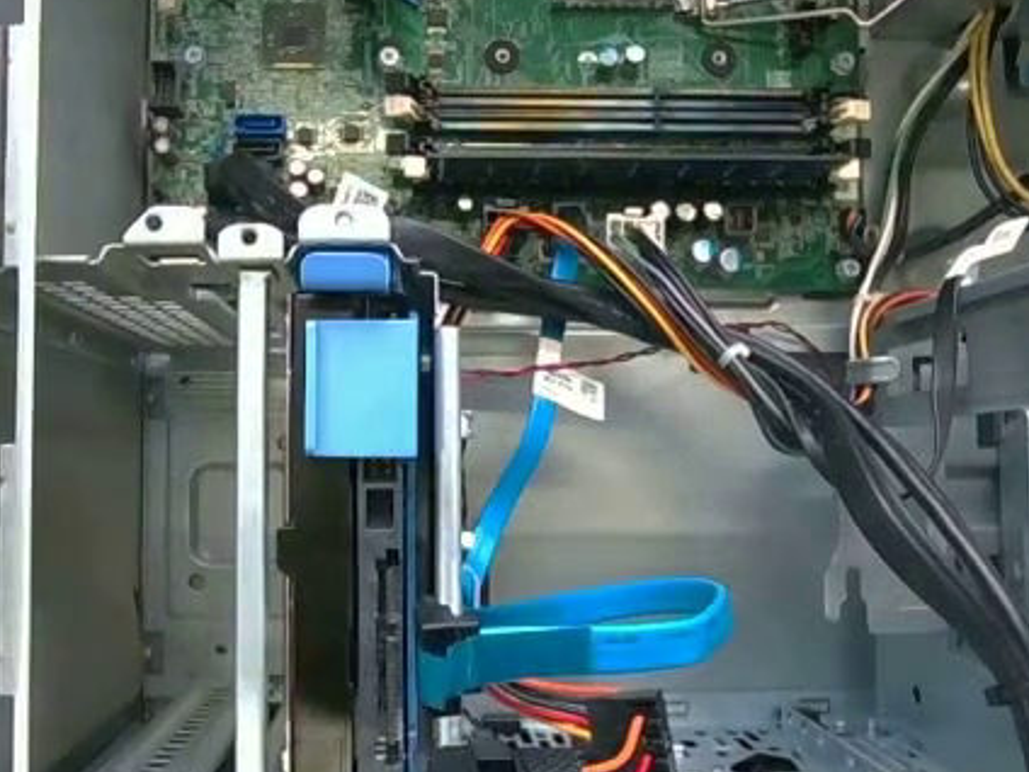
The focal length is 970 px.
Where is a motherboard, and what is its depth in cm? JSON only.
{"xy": [450, 23], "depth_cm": 33.0}
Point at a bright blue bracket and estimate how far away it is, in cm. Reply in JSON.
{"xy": [644, 627], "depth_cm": 19.5}
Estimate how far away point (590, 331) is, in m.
0.29
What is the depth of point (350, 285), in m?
0.18
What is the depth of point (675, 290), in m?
0.28
